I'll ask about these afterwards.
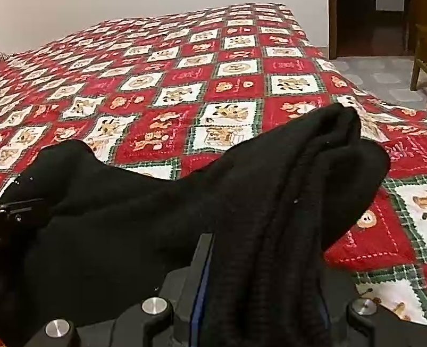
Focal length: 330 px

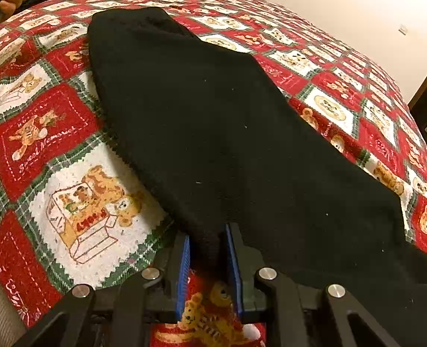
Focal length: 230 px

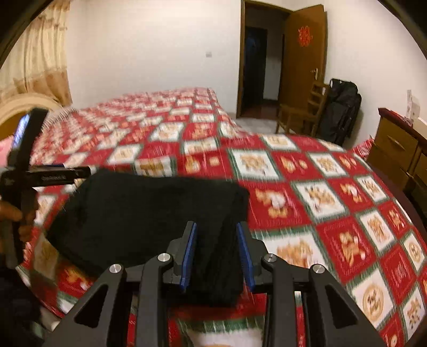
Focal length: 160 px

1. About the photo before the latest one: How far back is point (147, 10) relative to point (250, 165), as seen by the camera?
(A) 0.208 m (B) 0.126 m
B
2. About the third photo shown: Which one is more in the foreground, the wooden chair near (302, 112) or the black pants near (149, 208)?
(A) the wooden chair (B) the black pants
B
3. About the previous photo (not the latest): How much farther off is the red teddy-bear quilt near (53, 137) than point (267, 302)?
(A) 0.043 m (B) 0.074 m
B
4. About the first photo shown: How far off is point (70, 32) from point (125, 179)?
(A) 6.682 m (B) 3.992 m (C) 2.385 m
C
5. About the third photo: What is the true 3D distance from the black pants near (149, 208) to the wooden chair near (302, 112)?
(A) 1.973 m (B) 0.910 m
A
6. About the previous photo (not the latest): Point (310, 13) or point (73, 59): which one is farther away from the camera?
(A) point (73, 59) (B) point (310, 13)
B
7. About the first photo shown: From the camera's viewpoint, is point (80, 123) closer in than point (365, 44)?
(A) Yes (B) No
A
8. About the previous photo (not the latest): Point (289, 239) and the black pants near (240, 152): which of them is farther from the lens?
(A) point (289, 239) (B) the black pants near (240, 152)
B
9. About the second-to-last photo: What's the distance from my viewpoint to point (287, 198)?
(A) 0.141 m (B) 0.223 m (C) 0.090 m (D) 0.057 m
A
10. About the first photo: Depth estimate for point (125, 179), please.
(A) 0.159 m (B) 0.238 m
B
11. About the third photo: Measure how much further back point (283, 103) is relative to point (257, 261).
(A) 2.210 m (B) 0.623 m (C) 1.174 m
A
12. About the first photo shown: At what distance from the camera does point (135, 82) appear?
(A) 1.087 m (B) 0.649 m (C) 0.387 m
B
